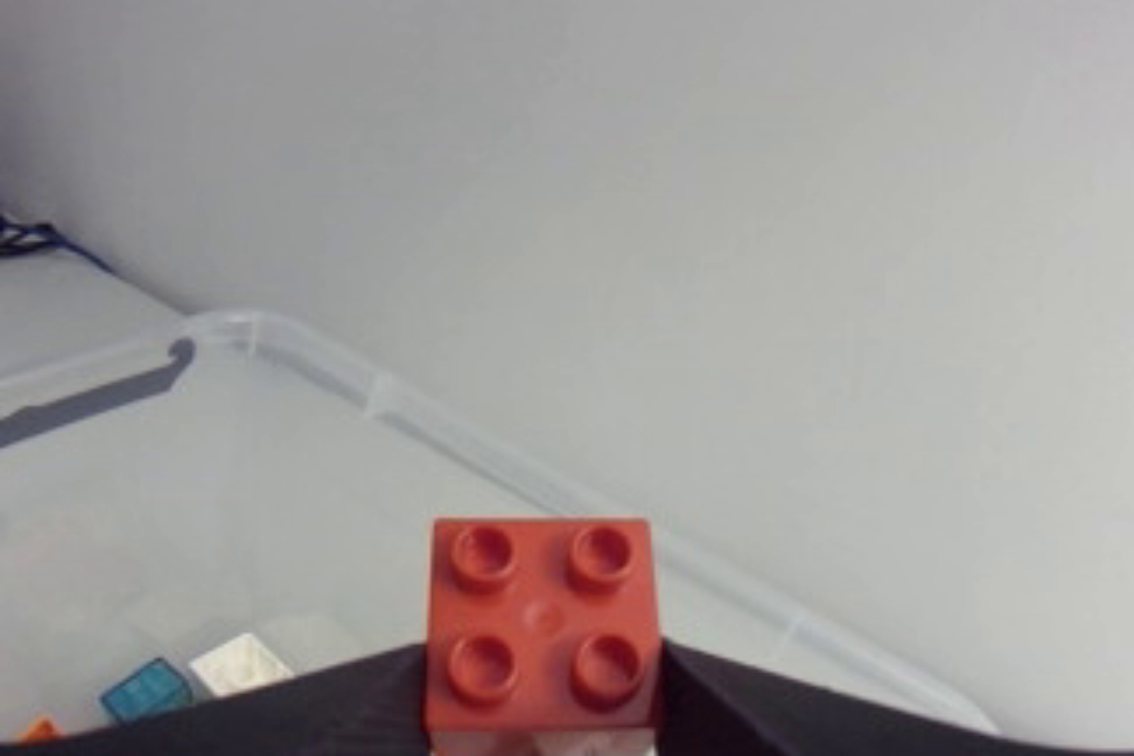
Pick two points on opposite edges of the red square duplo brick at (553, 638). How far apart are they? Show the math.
Physical span ~ 3.0 cm
Endpoints: (428, 638), (659, 638)
Apparent span = 659 - 428 = 231 px
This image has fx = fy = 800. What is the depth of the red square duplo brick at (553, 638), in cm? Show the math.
Depth = focal length * physical span / apparent span = 800 * 3.0 / 231 = 10.4 cm
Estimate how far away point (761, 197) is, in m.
0.40
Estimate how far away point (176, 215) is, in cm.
62.1
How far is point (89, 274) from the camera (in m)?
0.67
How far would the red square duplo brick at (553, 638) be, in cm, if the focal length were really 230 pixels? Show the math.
Depth = focal length * physical span / apparent span = 230 * 3.0 / 231 = 3.0 cm
